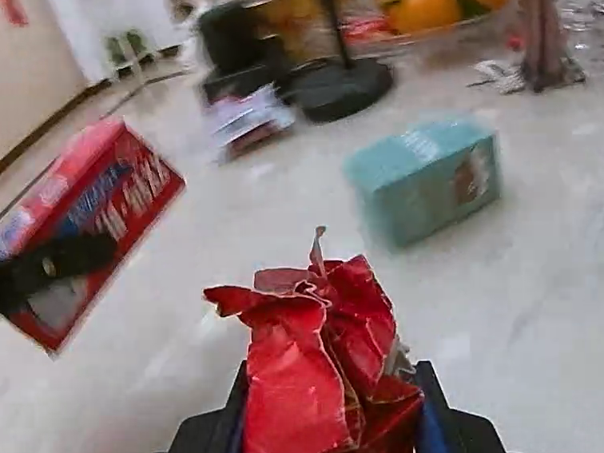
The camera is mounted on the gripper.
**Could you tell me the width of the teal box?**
6.5 cm.

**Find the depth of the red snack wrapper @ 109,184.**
20.5 cm.

